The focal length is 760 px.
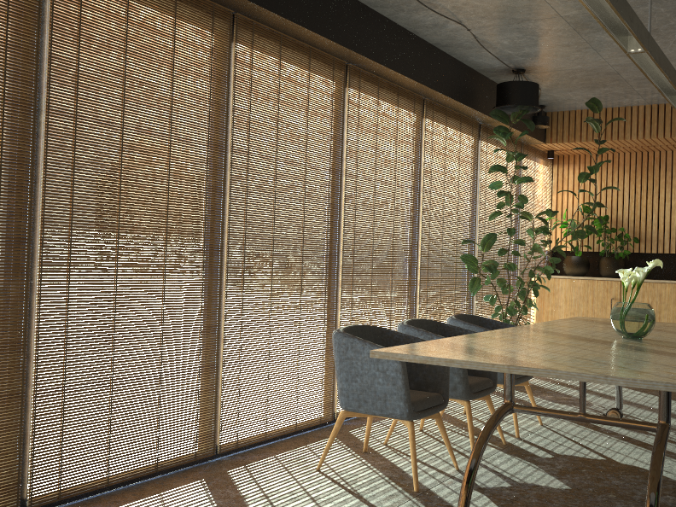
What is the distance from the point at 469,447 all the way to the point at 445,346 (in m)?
1.81

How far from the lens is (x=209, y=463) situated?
5.09 meters

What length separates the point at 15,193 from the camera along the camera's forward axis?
3.88 m

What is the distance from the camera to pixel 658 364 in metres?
3.71

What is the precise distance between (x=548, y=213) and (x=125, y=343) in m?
6.11

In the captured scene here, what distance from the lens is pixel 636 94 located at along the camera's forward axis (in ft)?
29.3

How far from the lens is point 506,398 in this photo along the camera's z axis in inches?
168

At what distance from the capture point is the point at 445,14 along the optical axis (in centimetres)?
636

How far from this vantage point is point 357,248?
6.65 m

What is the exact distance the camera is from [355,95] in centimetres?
656

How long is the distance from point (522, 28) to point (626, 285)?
2.73m

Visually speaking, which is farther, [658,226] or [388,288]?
[658,226]

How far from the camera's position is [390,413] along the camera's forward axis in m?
4.72

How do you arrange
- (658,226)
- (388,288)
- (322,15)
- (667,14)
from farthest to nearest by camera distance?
1. (658,226)
2. (388,288)
3. (667,14)
4. (322,15)

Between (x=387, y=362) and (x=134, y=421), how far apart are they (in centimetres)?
156

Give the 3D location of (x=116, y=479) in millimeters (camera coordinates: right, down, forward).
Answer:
(-1291, 1317, 4475)

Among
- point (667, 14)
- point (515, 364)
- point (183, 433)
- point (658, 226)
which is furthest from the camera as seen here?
point (658, 226)

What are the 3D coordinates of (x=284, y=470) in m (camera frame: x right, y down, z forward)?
(-0.35, 1.42, 4.98)

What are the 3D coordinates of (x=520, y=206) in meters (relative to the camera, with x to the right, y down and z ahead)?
(2.02, -0.53, 8.34)

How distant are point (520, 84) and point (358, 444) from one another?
4.21 metres

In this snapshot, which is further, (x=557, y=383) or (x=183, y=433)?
(x=557, y=383)

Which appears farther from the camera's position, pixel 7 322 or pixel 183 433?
pixel 183 433

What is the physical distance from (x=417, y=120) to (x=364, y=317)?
2.13 m
